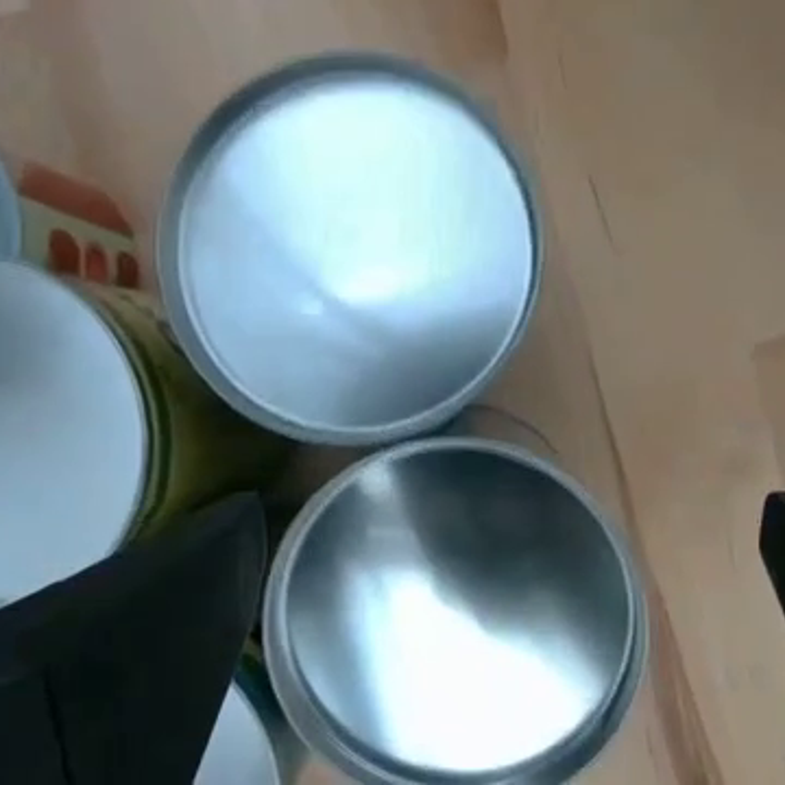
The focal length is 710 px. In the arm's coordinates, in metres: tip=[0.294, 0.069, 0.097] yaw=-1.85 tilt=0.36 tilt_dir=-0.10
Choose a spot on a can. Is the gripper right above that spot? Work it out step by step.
Can: at (9, 428)
Spot straight below the gripper: (522, 498)
Gap right in the picture ~ -0.092 m
Gap up in the picture ~ 0.013 m
Picture right, in the arm's axes = (cos(yaw), sin(yaw)) = (cos(-1.85), sin(-1.85)) = (-0.276, -0.961)
Picture up, in the arm's axes = (-sin(yaw), cos(yaw)) = (0.961, -0.276)
Move = gap right * picture right + gap up * picture up = -0.092 * (-0.276, -0.961) + 0.013 * (0.961, -0.276) = (0.038, 0.085) m
Goal = tip + move = (0.294, 0.069) + (0.038, 0.085) = (0.332, 0.154) m
Length of the move = sqrt(0.038**2 + 0.085**2) = 0.093 m
Lined up (within 0.02 m)? 0.093 >= 0.02, so no
